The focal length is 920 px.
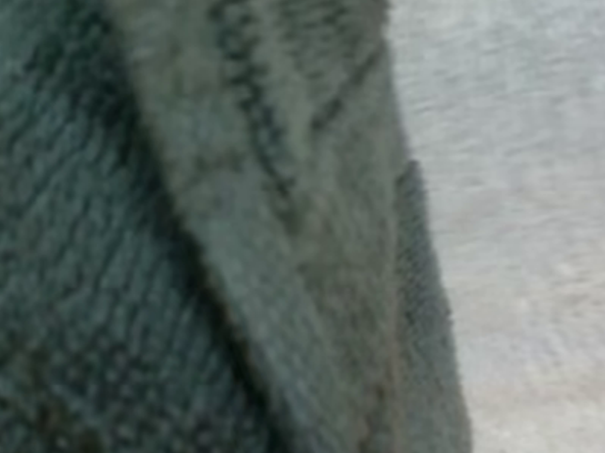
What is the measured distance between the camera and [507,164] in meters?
0.263

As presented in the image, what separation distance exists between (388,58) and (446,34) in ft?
0.055

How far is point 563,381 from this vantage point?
0.296 meters

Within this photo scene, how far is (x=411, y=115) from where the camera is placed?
0.249 m

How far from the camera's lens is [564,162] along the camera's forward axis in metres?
0.269

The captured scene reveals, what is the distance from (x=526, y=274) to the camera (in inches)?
10.94

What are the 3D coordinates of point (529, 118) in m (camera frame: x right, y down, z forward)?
(0.062, -0.029, 0.260)

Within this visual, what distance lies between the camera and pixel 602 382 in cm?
30.1

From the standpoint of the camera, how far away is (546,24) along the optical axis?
252mm

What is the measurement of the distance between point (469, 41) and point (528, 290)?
7.8 cm

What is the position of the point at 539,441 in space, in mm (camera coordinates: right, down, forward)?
(76, 70, 301)

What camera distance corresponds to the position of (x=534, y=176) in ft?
0.876

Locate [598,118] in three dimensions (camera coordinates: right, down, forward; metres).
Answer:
(0.082, -0.030, 0.267)

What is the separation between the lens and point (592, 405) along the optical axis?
303 millimetres
